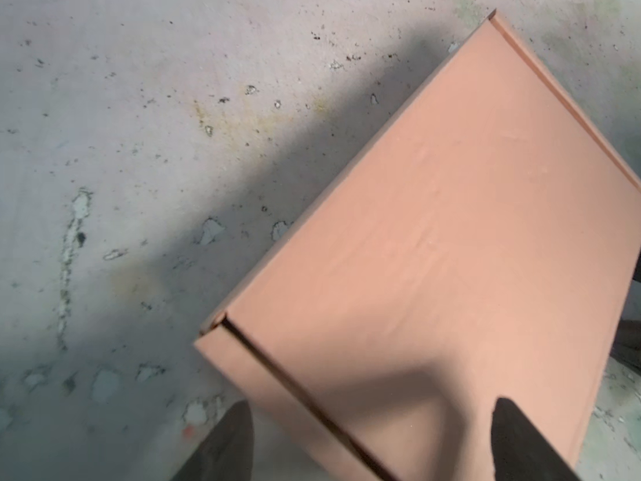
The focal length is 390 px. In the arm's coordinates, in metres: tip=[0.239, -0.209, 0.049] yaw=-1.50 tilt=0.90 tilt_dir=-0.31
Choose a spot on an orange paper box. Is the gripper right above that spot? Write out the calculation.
Orange paper box: at (436, 296)
Going straight down, the gripper lands at: (365, 419)
Offset right in the image ≈ 0.022 m
Offset up in the image ≈ 0.028 m
Image right, in the arm's axes = (cos(yaw), sin(yaw)) = (cos(-1.50), sin(-1.50)) = (0.071, -0.997)
Image up, in the arm's axes = (-sin(yaw), cos(yaw)) = (0.997, 0.071)
Move = offset right · image right + offset up · image up = 0.022 · (0.071, -0.997) + 0.028 · (0.997, 0.071) = (0.029, -0.020) m
Goal = tip + move = (0.239, -0.209) + (0.029, -0.020) = (0.268, -0.229) m
Length of the move = √(0.029² + (-0.020)²) = 0.035 m
Lined up (within 0.02 m)? 0.035 ≥ 0.02, so no
